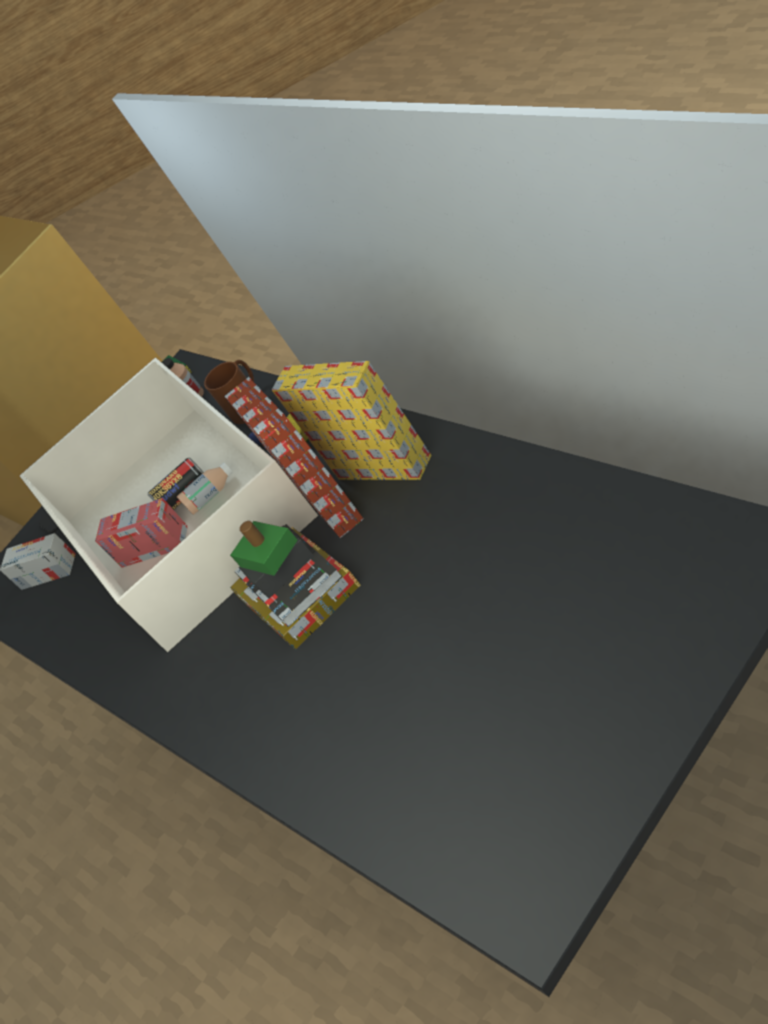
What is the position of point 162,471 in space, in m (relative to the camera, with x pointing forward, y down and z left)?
(2.962, -0.092, 0.501)

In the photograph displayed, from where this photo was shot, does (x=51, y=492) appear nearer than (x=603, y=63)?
Yes

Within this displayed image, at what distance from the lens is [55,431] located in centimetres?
389.9

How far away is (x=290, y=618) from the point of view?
7.812ft

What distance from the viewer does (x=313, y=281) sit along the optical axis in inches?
122.29

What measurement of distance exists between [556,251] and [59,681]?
223.5cm

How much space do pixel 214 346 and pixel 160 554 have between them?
81.52 inches

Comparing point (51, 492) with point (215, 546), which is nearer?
point (215, 546)

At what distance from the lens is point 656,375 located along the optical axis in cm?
250.5

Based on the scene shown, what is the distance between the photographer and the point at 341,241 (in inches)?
112.56

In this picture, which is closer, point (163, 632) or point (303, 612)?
point (303, 612)

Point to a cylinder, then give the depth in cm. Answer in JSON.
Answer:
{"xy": [251, 533], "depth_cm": 236.3}

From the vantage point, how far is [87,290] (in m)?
3.86

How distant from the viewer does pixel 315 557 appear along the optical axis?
2435 mm

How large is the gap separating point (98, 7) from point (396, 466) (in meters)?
3.74

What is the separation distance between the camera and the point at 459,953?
2.75 meters

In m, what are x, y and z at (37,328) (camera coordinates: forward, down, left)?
(3.778, -0.530, 1.000)

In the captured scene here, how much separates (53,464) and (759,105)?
254.7cm
